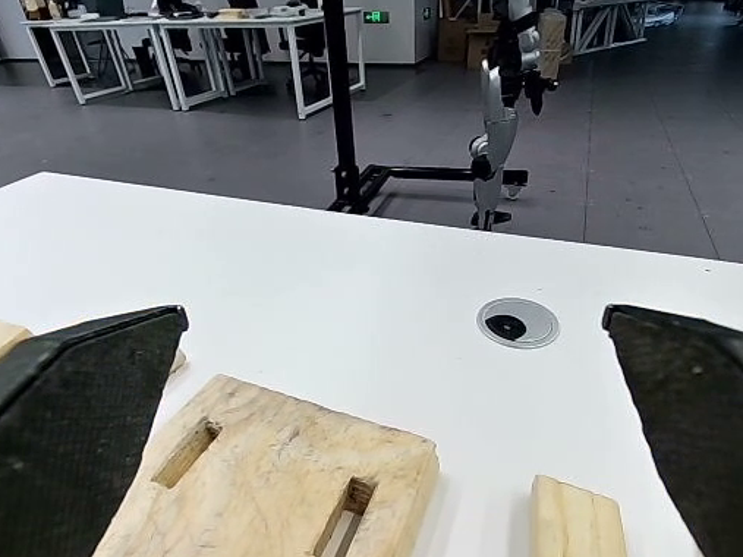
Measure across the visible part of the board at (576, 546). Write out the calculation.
Actual size ≈ 3.7 cm
Edge pixels: (532, 546), (625, 546)
Apparent size = 625 − 532 = 93 px
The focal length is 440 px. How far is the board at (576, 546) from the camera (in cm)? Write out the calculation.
Depth = focal length × actual size ÷ apparent size = 440 × 3.7 ÷ 93 = 17.5 cm
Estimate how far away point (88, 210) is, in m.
0.523
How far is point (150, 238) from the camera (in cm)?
46.4
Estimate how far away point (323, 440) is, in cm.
22.4
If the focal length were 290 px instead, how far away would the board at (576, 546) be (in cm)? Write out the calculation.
Depth = focal length × actual size ÷ apparent size = 290 × 3.7 ÷ 93 = 11.5 cm
